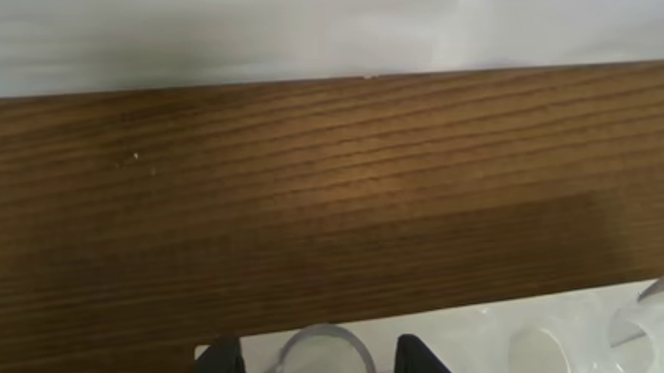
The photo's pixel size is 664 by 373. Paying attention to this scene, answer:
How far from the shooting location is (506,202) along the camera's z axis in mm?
250

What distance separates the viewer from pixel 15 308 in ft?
0.662

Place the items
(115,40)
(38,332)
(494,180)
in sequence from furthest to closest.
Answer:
(494,180), (115,40), (38,332)

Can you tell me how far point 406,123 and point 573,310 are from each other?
151 millimetres

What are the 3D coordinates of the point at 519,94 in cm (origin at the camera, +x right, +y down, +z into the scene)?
(9.9, -4.9, 28.2)

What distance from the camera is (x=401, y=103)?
26.9cm

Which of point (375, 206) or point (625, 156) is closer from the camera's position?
point (375, 206)

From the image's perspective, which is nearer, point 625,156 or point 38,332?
point 38,332

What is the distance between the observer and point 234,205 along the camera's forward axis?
0.762 ft

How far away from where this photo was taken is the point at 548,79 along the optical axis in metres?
0.289

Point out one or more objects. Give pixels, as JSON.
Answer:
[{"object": "rack", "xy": [571, 350]}]

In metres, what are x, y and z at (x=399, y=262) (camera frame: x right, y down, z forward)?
(0.029, 0.032, 0.229)

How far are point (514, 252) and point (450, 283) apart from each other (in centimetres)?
3.4

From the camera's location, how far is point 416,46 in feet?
0.861

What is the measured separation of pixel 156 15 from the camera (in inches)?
8.62

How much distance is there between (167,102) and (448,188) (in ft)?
0.462

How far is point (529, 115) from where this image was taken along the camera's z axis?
0.904 ft

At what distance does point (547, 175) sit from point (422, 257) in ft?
0.260
